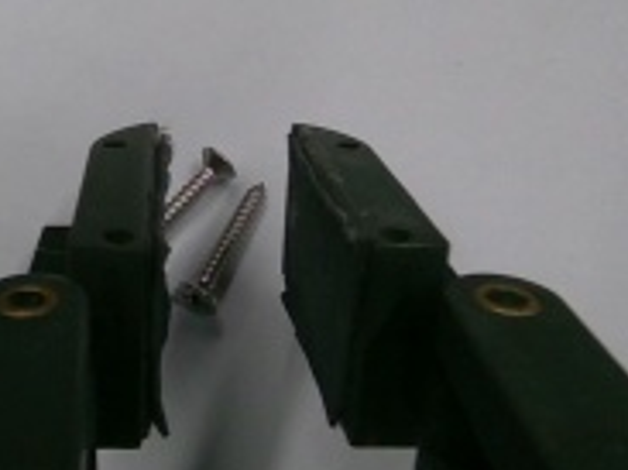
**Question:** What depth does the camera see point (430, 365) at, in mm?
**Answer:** about 82 mm

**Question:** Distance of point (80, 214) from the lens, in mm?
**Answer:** about 76 mm

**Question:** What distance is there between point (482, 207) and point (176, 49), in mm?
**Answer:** about 60 mm

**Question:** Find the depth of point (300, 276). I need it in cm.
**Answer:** about 9.7 cm

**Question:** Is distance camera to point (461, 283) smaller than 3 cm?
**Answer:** no

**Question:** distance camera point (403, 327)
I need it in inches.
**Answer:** about 3.2 in

